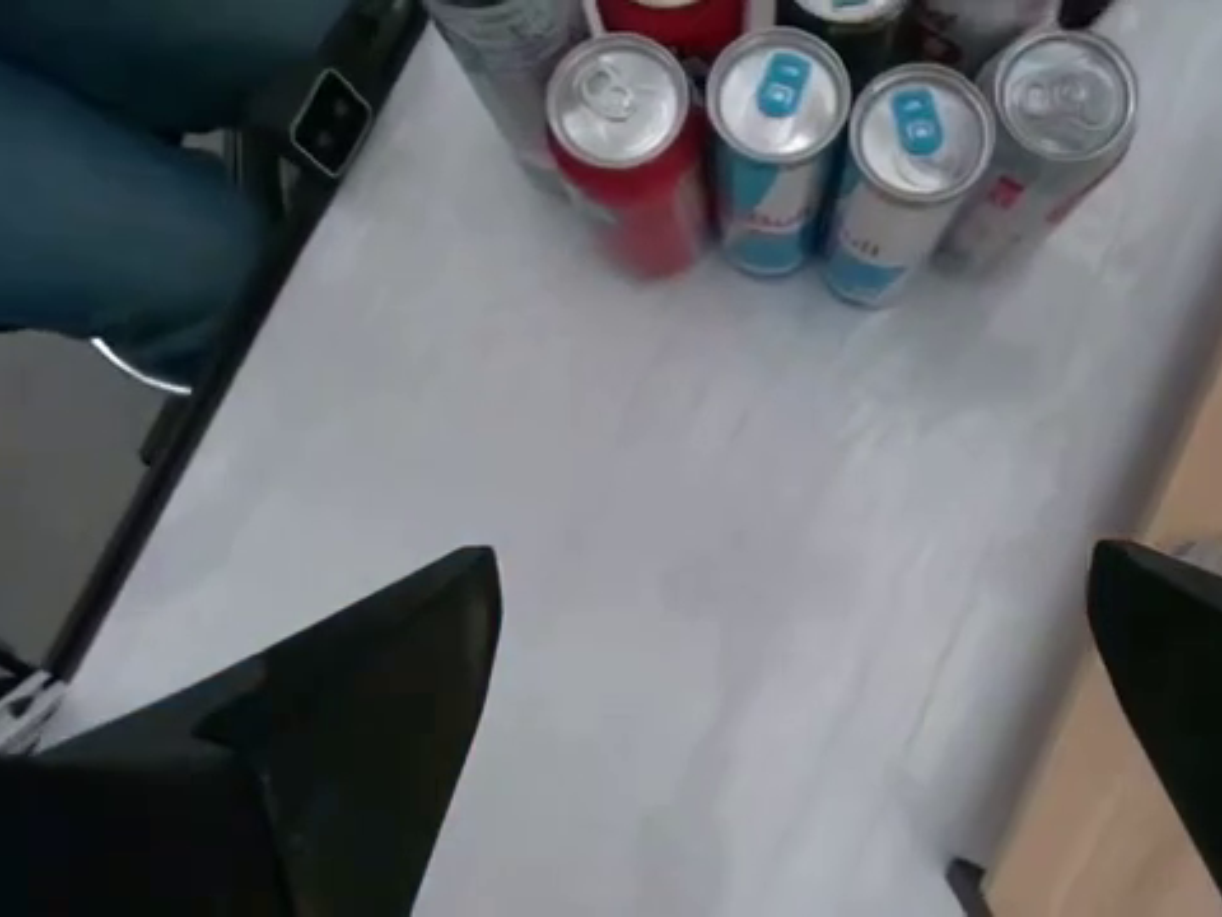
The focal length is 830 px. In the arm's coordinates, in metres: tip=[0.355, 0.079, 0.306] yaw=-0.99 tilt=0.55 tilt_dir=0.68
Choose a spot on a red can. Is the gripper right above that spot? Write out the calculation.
Red can: pixel (627, 131)
Going straight down, the gripper lands at: (768, 612)
Gap right in the picture: about -0.053 m
Gap up in the picture: about 0.177 m
Picture right, in the arm's axes = (cos(yaw), sin(yaw)) = (cos(-0.99), sin(-0.99)) = (0.549, -0.836)
Picture up, in the arm's axes = (-sin(yaw), cos(yaw)) = (0.836, 0.549)
Move = gap right * picture right + gap up * picture up = -0.053 * (0.549, -0.836) + 0.177 * (0.836, 0.549) = (0.119, 0.141) m
Goal = tip + move = (0.355, 0.079) + (0.119, 0.141) = (0.474, 0.220) m
Length of the move = sqrt(0.119^2 + 0.141^2) = 0.185 m
Lined up (within 0.02 m)? 0.185 >= 0.02, so no
